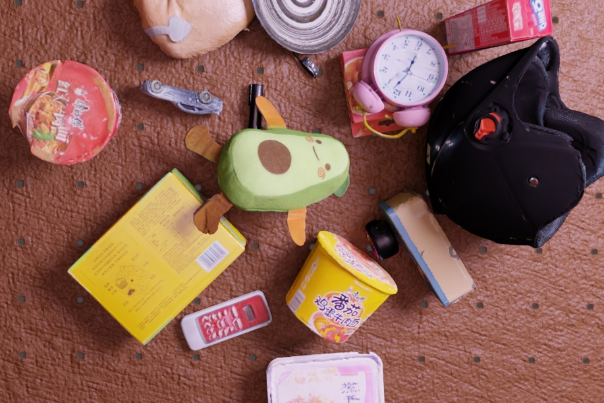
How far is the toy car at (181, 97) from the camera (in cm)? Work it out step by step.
Opposite edges: (140, 89), (223, 107)
True size ≈ 12.2 cm
Apparent size = sqrt((223 - 140)^2 + (107 - 89)^2) = 85 px
Focal length ≈ 600 px
Distance = focal length * true size / apparent size = 600 * 12.2 / 85 = 86.1 cm
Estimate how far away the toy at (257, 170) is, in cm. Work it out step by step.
Opposite edges: (186, 147), (345, 147)
True size ≈ 22.4 cm
Apparent size = 345 - 186 = 159 px
Distance = focal length * true size / apparent size = 600 * 22.4 / 159 = 84.5 cm
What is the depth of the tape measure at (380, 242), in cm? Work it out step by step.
Opposite edges: (373, 220), (391, 257)
True size ≈ 6.2 cm
Apparent size = sqrt((391 - 373)^2 + (257 - 220)^2) = 41 px
Distance = focal length * true size / apparent size = 600 * 6.2 / 41 = 90.7 cm
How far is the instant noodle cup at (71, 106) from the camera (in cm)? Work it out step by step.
Opposite edges: (8, 112), (121, 112)
True size ≈ 15.7 cm
Apparent size = 121 - 8 = 113 px
Distance = focal length * true size / apparent size = 600 * 15.7 / 113 = 83.4 cm
